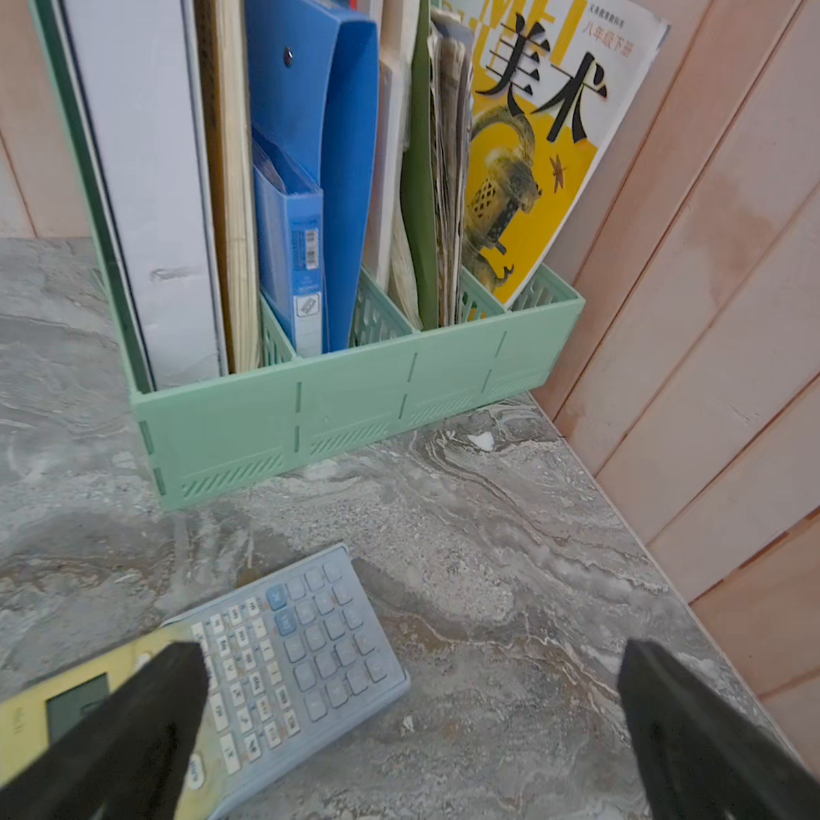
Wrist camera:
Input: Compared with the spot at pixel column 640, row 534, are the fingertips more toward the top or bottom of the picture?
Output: Bottom.
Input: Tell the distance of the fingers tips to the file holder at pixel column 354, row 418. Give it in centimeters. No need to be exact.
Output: 23
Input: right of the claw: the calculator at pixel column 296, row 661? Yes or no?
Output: No.
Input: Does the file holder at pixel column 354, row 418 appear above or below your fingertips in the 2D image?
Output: Above.
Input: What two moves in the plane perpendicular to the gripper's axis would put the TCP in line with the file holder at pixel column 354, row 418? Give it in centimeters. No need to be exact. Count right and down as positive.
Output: -4, 6
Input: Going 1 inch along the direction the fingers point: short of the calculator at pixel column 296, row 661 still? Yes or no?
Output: Yes.
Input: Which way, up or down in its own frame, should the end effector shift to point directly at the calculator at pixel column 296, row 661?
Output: down
